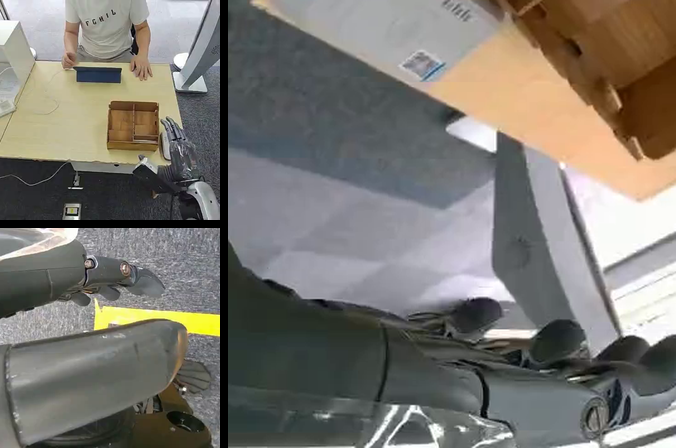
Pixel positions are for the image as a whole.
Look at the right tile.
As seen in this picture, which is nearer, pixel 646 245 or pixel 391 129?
pixel 391 129

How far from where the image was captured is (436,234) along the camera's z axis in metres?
2.554

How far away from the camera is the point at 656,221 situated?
10.258ft

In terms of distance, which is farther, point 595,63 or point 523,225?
point 523,225

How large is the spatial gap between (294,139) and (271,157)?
11.1cm

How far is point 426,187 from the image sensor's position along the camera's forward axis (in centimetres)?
215.8

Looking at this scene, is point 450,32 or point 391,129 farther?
point 391,129

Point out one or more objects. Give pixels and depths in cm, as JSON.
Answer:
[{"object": "card", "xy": [385, 13], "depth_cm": 34.1}]

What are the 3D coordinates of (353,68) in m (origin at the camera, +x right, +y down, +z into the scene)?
(-0.252, -0.413, 1.516)

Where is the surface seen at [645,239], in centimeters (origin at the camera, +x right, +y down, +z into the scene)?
(123.7, 10.0, 335.9)

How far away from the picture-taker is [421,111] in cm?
172.6

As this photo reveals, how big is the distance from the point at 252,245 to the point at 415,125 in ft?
2.955

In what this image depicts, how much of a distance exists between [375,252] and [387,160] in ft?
2.469

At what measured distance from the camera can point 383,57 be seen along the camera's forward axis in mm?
374

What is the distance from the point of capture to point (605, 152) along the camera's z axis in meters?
0.605

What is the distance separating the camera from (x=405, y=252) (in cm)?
265.1

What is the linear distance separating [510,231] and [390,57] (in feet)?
4.035

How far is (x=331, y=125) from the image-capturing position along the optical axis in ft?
5.610
